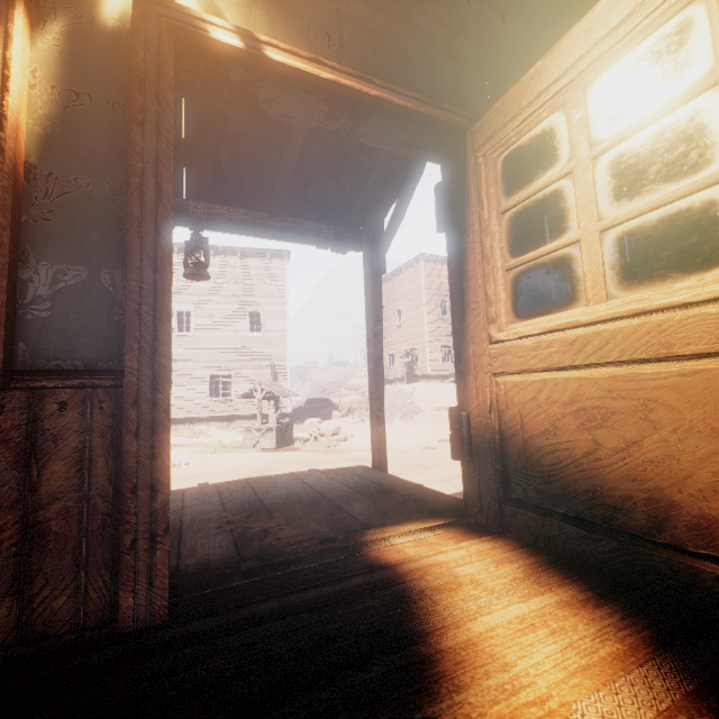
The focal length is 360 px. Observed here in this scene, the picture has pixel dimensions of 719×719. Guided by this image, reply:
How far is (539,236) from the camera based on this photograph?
2.21m

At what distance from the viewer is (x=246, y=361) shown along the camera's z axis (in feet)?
71.7

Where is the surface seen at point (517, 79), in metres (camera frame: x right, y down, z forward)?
(1.06, -1.88, 2.42)

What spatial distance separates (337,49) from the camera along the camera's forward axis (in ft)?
6.01

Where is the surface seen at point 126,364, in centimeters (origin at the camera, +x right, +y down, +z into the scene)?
(-80, 2, 123)

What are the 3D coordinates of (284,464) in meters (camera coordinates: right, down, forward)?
(-1.87, 2.62, 8.98)

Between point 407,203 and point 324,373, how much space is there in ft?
219

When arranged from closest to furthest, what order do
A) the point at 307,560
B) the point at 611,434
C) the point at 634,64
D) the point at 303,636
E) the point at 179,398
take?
the point at 303,636, the point at 611,434, the point at 307,560, the point at 634,64, the point at 179,398

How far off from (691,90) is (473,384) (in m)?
1.37

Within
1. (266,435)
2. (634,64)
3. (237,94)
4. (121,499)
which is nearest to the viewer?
(121,499)

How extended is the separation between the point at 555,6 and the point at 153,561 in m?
4.24

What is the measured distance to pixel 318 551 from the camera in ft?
5.30

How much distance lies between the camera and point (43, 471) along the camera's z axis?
1139mm

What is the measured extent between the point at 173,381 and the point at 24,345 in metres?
21.8

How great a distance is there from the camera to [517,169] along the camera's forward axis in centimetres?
232

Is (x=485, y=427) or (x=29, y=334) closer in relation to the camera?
(x=29, y=334)

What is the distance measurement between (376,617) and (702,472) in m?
1.10

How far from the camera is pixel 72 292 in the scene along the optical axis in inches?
49.4

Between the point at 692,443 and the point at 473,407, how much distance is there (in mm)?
954

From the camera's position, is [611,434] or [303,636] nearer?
[303,636]

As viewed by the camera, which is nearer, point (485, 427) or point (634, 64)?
point (485, 427)

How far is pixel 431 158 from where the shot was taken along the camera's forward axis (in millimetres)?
2262

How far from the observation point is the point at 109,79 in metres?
1.38
